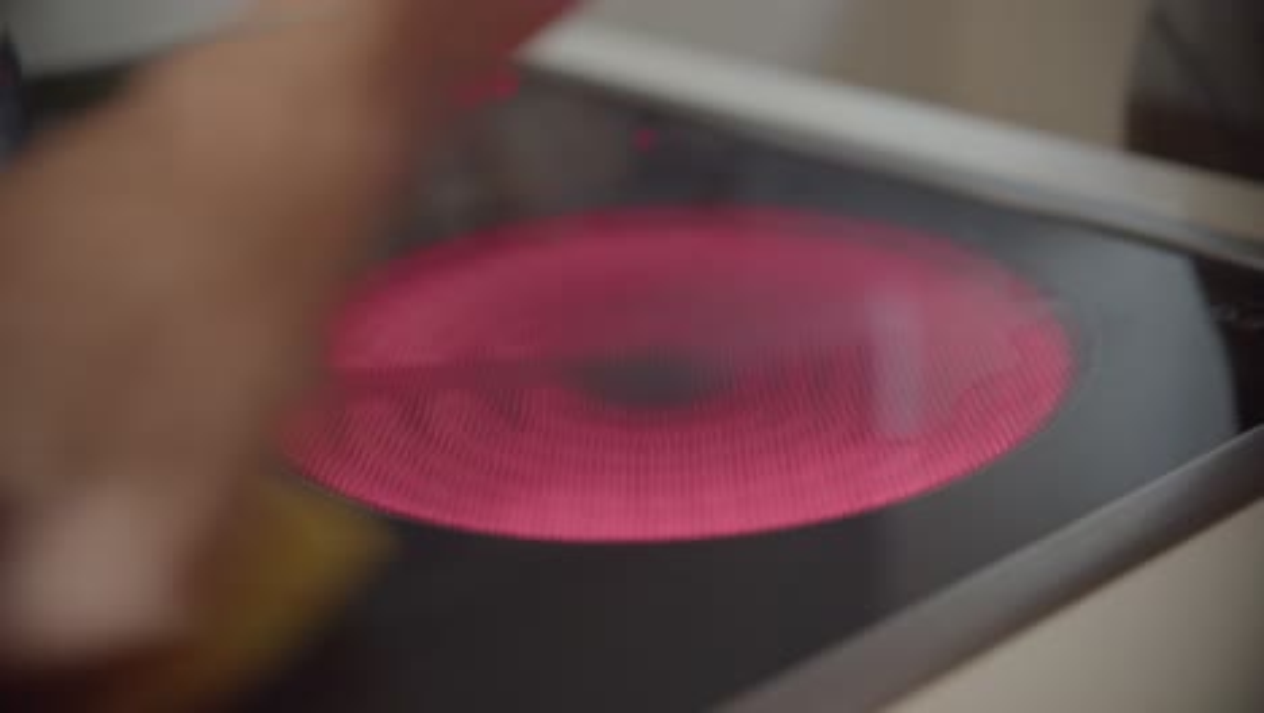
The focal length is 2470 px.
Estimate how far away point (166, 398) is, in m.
0.486
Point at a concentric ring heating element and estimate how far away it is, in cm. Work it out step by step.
Position in the image: (676, 376)
Endpoints: (303, 414), (1070, 349)
Apparent size = √((1070 − 303)² + (414 − 349)²) = 770 px
Physical size ≈ 19.5 cm
Depth = focal length × physical size / apparent size = 2470 × 19.5 / 770 = 62.6 cm
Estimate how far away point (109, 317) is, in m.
0.490
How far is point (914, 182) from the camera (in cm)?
74.8
